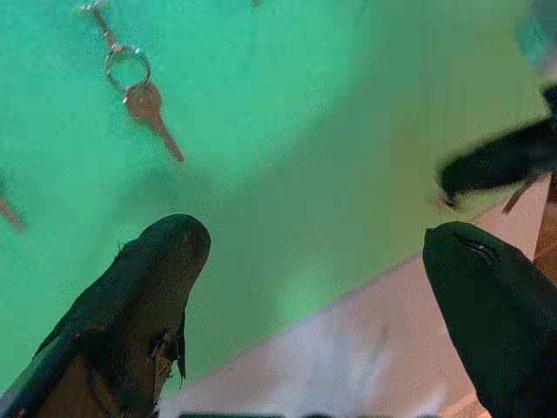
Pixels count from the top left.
- Where along the depth axis is the point at (144, 101), counting from the camera?
- 19.6 cm
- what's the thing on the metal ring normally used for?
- Opening a lock
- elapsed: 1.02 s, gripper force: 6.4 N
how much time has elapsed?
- 1.02 s have elapsed.
- How far from the camera would you say the spot at (321, 334) is?
- 40.6 cm
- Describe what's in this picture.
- Dark, worn gripper fingers reach over a bright green surface where a key on a ring is lying, with a pale area along the lower right.
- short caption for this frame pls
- Gripper above key on green surface
